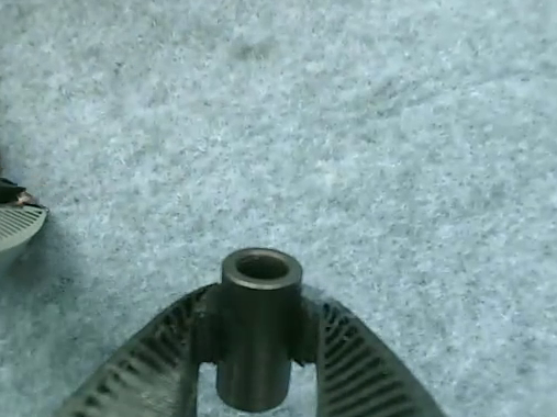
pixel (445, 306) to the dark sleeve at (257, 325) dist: 7.5 cm
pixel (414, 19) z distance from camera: 18.0 cm
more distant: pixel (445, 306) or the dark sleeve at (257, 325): pixel (445, 306)
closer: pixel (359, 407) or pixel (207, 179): pixel (359, 407)
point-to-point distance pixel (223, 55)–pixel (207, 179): 4.9 cm
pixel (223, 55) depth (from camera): 19.0 cm
